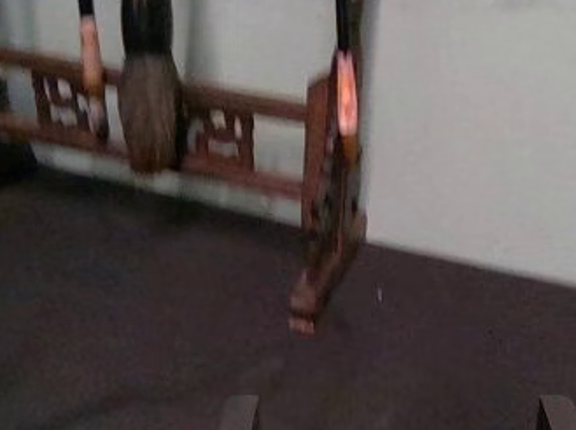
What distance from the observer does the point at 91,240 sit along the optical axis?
0.434 meters

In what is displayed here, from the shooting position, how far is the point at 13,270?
40.8 centimetres

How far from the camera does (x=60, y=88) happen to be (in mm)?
421

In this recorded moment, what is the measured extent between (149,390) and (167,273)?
0.093 m

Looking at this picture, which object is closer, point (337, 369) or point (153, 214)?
point (337, 369)

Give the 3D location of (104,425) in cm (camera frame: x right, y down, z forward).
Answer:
(-7.7, 9.0, 30.6)

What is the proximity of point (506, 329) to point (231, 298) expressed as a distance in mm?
150

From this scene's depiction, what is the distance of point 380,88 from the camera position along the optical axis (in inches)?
15.40

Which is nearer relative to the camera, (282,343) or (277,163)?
(282,343)

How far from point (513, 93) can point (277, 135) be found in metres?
0.144

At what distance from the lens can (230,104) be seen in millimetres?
373

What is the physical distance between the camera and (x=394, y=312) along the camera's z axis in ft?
1.227

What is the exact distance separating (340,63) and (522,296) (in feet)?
0.566

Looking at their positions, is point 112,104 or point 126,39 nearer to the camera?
point 126,39

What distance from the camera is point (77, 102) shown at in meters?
0.418

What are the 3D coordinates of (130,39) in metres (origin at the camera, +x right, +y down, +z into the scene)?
(-0.077, -0.087, 0.349)

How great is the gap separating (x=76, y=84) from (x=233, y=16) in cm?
9.8

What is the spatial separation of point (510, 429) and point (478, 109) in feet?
0.561

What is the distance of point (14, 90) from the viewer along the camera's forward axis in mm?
487

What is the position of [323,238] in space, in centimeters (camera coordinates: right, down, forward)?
(1.9, 1.2, 36.1)

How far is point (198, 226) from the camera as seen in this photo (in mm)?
450
